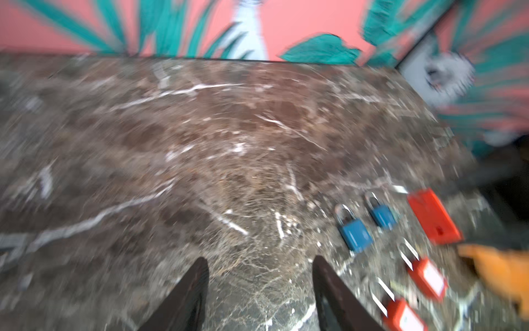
Input: Does hugging the left side of the frame give more or less clearance from the blue padlock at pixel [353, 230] than hugging the right side?
[a] more [b] less
Output: a
Input: From the camera's view, to sweep the blue padlock away from the gripper, do you sweep to the right?
[a] yes [b] no
Output: a
